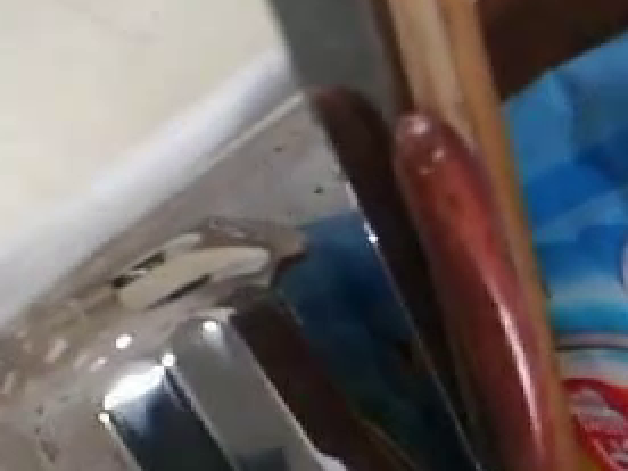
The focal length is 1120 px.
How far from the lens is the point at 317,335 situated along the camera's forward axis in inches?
6.67

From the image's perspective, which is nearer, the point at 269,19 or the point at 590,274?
the point at 590,274

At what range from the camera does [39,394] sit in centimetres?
15.4

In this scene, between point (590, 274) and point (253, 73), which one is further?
point (253, 73)

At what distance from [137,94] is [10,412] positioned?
8.8 cm

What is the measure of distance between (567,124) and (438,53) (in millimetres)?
48

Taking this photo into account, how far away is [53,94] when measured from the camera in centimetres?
22.0

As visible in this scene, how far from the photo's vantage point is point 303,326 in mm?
166

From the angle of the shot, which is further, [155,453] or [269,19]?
[269,19]

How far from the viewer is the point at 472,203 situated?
110 millimetres

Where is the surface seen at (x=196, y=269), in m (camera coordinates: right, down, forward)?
(-0.017, 0.005, 0.164)

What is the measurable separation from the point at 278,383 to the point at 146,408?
0.019 m

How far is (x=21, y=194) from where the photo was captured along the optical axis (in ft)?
0.708

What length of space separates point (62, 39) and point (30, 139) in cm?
2.1

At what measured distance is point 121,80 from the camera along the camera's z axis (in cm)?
22.4

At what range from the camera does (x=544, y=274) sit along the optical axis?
163 mm

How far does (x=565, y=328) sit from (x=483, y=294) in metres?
0.058

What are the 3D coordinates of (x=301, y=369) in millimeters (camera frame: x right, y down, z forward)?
(-2, 19, 160)

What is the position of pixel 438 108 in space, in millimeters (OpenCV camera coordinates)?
(12, -13, 112)

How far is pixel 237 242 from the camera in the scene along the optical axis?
0.555 ft

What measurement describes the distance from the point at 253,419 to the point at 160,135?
0.085 meters
